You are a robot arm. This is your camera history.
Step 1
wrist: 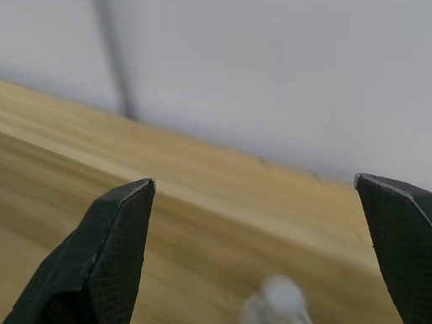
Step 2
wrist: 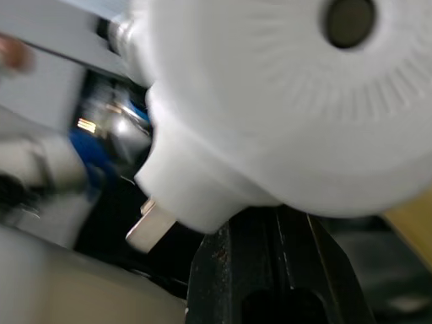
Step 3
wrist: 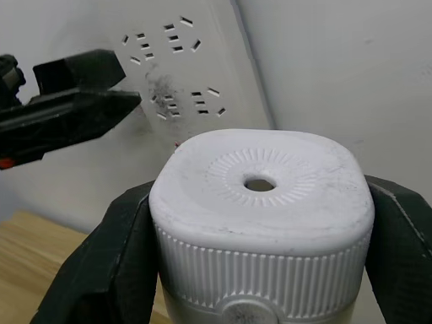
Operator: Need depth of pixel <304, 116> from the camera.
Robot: Estimated at 0.208 m.
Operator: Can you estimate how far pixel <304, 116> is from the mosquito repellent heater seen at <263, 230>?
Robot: ~0.154 m
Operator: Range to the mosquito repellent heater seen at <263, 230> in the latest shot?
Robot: 0.068 m from the camera.
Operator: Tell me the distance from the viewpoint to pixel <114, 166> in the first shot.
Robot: It's 0.181 m away.
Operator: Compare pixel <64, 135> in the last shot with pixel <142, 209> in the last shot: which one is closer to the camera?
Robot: Pretty sure it's pixel <142, 209> in the last shot.
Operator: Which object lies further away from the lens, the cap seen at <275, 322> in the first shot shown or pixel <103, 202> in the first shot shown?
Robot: The farther one is the cap seen at <275, 322> in the first shot shown.
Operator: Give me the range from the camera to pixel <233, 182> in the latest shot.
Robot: I'd say 0.088 m.
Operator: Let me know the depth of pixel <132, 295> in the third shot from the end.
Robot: It's roughly 0.077 m from the lens.
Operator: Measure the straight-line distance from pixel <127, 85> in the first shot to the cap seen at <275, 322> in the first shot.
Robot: Roughly 0.203 m.
